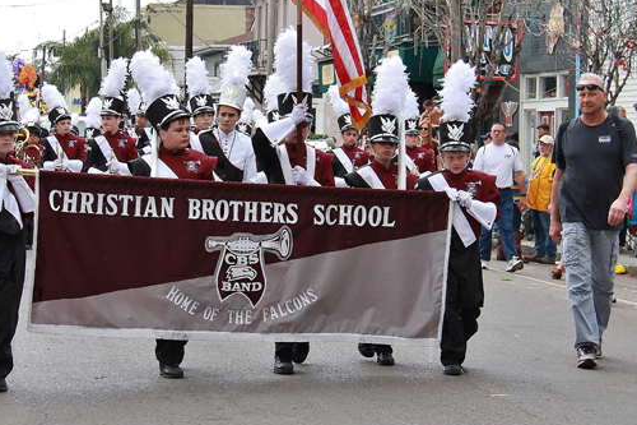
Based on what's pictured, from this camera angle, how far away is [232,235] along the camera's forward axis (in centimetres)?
769

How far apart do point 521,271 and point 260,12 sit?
42111 millimetres

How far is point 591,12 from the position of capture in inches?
878

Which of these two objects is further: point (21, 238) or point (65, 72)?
point (65, 72)

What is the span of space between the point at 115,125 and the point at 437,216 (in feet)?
23.8

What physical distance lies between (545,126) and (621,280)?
3066mm

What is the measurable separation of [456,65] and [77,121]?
34.2 m

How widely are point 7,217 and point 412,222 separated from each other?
9.01ft

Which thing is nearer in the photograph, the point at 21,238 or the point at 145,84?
the point at 21,238

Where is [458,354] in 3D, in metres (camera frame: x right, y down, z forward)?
(0.95, 0.97, 7.96)

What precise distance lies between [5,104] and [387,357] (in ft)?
10.8

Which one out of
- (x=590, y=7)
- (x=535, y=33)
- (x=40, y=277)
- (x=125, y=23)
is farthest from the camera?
(x=125, y=23)

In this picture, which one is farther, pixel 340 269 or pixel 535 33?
pixel 535 33

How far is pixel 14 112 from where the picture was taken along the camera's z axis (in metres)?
8.64

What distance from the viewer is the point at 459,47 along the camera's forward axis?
20.3 m

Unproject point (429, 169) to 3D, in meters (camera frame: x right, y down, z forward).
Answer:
(1.09, -0.42, 11.27)

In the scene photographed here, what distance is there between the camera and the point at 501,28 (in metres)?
25.9

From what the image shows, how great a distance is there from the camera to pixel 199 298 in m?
7.62

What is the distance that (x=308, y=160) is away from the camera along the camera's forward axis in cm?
890

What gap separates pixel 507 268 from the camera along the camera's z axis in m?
15.5

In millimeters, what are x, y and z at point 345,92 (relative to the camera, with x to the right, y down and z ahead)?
(210, -919, 8804)

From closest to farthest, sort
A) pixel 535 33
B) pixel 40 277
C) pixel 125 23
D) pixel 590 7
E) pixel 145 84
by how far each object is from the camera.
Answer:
pixel 40 277 < pixel 145 84 < pixel 590 7 < pixel 535 33 < pixel 125 23

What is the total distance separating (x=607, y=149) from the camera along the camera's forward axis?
858 centimetres
